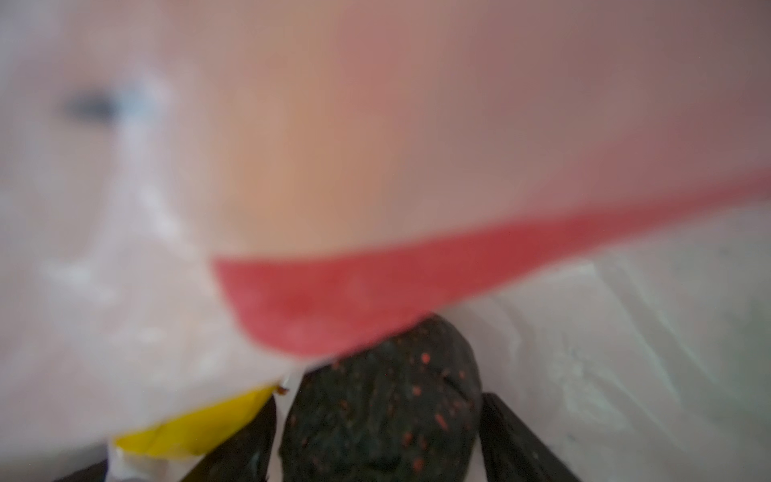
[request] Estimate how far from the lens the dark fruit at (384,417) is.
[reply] I'd say 7.0 cm.
